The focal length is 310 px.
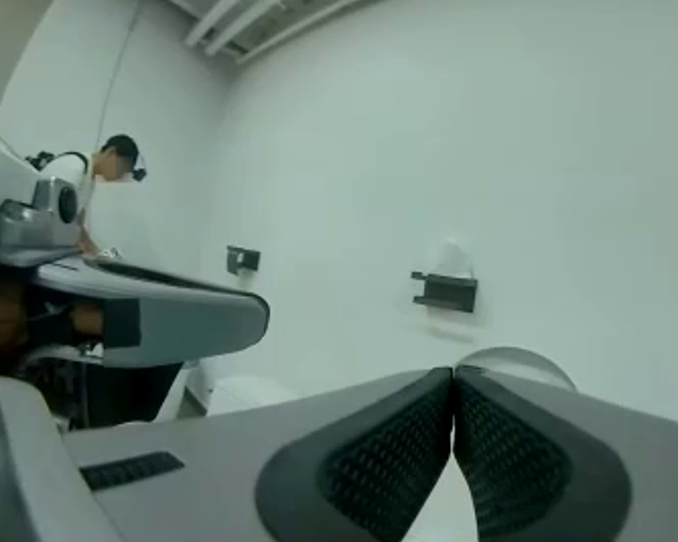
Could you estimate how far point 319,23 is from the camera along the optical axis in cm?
167.1

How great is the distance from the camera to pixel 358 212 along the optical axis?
1162mm

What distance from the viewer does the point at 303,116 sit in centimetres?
154.5

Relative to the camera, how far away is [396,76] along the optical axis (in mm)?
1106

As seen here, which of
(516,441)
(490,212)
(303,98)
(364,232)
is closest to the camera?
(516,441)

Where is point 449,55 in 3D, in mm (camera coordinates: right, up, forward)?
(367, 812, 925)

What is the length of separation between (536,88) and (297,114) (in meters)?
1.265

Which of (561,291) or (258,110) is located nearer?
(561,291)

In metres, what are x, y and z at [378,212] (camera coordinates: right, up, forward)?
(0.135, 0.208, 1.087)

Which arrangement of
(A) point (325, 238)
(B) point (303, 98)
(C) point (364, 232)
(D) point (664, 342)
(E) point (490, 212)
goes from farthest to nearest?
(B) point (303, 98) > (A) point (325, 238) > (C) point (364, 232) > (E) point (490, 212) > (D) point (664, 342)

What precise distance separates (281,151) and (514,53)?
1266 millimetres

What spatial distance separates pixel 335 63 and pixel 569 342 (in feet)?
5.363

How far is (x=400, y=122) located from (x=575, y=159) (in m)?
0.666

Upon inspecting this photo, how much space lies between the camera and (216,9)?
5.584 ft

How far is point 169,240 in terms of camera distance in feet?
7.763

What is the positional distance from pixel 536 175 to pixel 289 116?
4.647ft

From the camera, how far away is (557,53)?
2.065 feet

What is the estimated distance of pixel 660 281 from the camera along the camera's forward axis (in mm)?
449

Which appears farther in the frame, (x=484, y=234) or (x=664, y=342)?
(x=484, y=234)

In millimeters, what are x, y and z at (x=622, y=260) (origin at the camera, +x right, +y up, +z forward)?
(650, -5, 519)

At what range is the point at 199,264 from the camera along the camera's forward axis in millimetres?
2242

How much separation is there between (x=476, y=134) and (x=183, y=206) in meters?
2.272
